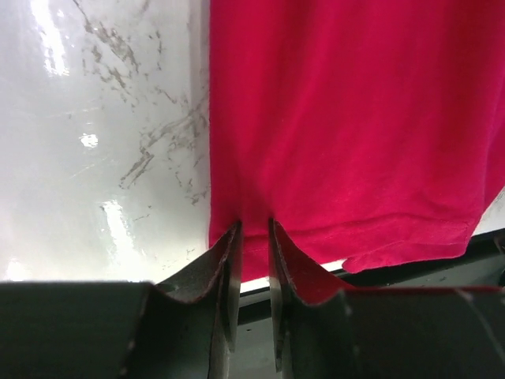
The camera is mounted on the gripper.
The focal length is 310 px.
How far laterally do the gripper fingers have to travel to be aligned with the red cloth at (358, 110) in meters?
right: 0.044 metres

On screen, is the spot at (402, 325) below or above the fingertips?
below

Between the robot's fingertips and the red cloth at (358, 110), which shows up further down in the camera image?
the robot's fingertips

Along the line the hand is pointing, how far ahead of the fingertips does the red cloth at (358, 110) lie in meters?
0.027 metres

